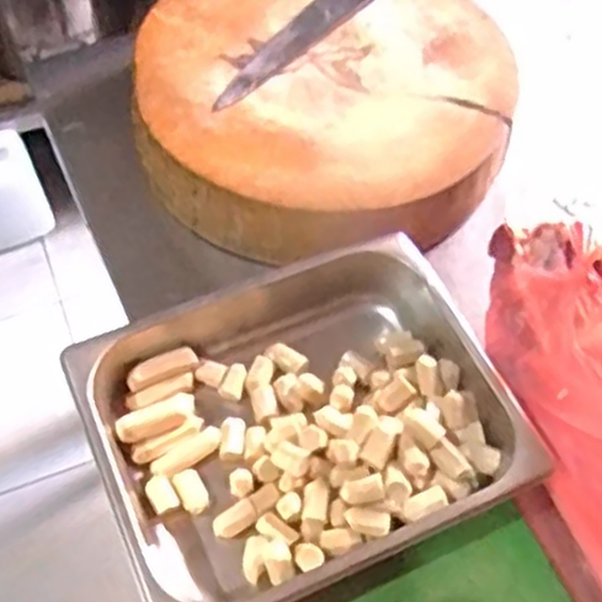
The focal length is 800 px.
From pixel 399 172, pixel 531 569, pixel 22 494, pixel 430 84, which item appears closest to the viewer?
pixel 531 569

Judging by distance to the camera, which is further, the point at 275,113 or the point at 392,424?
the point at 275,113

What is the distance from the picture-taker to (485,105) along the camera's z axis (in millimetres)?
791

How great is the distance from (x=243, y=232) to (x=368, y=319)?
0.144 meters

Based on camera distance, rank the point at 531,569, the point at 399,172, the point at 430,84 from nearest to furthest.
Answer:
the point at 531,569, the point at 399,172, the point at 430,84

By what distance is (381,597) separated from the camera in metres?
0.615

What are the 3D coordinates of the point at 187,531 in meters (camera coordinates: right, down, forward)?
(-0.092, 0.187, 0.647)

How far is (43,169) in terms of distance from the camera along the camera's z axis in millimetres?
1688

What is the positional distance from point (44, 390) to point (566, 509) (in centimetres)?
126.3

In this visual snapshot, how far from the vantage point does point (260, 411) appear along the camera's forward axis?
2.266 ft

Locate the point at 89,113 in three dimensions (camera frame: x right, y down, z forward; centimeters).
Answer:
(-24.7, -21.8, 94.6)

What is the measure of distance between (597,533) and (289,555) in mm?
234

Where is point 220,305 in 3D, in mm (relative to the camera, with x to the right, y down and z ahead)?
(-70, 4, 700)

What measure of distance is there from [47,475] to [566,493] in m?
1.167

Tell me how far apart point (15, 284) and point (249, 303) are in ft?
3.984

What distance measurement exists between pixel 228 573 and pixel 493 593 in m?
0.206

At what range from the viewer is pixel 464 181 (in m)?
0.739

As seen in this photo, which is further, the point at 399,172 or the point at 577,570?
the point at 399,172

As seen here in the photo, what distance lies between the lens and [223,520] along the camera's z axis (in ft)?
2.109

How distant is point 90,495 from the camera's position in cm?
150.9

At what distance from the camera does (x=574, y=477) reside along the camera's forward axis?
0.625 m

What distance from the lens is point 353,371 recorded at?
0.700 m

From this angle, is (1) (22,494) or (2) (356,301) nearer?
(2) (356,301)
